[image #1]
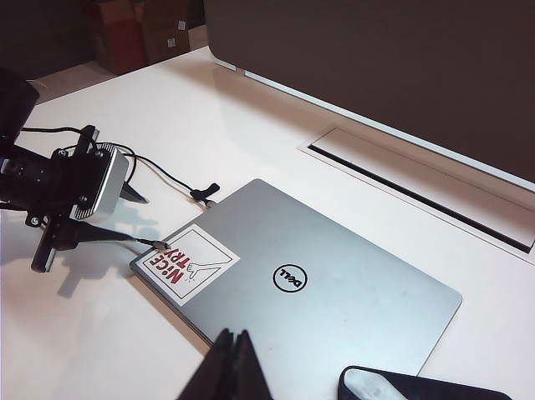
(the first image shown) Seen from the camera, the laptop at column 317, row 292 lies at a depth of 43.4 cm.
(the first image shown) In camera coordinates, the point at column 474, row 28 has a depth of 51.9 cm.
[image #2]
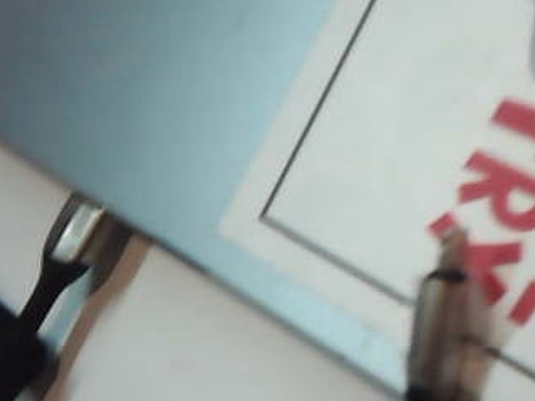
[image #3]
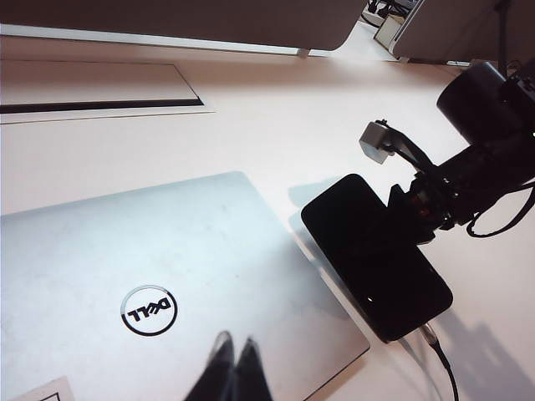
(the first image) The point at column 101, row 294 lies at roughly 45.0 cm from the camera.
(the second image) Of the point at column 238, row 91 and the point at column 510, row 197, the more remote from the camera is the point at column 238, row 91.
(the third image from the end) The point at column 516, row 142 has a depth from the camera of 56.7 cm.
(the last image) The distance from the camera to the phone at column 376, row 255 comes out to 38.5 cm.
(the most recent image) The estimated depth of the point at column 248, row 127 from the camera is 53.4 cm.
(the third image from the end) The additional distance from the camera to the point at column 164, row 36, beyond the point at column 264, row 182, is 219.2 cm.
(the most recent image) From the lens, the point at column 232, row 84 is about 59.6 cm away.
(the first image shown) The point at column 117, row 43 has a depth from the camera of 257.7 cm.
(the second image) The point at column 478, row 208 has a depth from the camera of 12.5 cm.
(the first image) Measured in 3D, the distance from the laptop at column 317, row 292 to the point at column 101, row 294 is 25.4 cm.
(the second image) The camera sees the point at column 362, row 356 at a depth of 13.0 cm.
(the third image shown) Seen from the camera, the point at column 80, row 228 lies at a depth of 30.3 cm.
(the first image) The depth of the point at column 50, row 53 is 272.2 cm.
